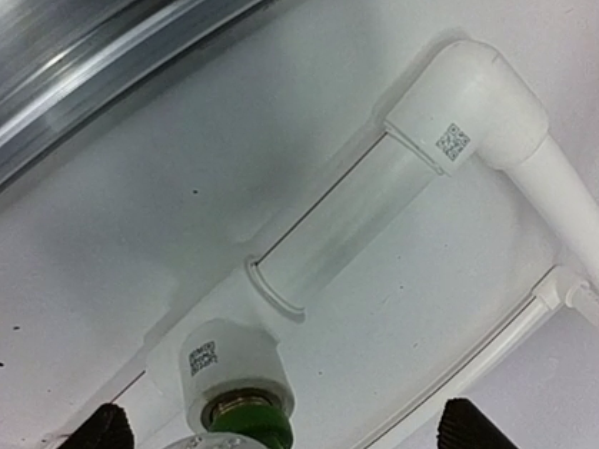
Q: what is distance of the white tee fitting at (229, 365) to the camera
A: 15.9 centimeters.
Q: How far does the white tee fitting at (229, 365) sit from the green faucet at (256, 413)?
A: 2.0 centimeters.
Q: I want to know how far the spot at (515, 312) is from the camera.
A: 50.4 centimeters.
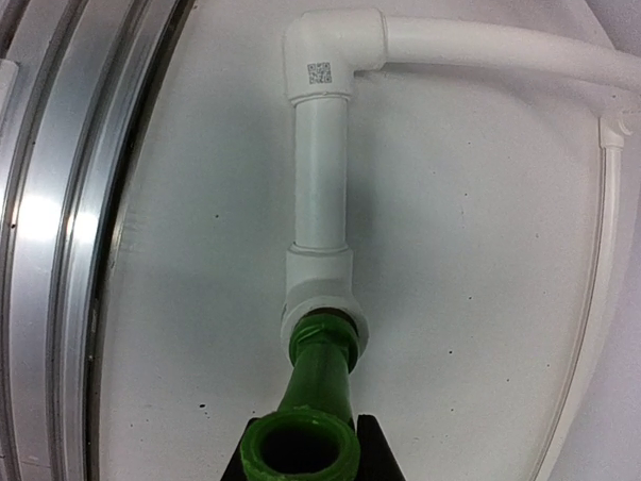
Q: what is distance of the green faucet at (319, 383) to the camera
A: 9.0 centimeters.
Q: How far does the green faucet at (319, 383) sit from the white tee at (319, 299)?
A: 5.9 centimeters.
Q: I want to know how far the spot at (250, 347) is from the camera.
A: 19.6 centimeters.
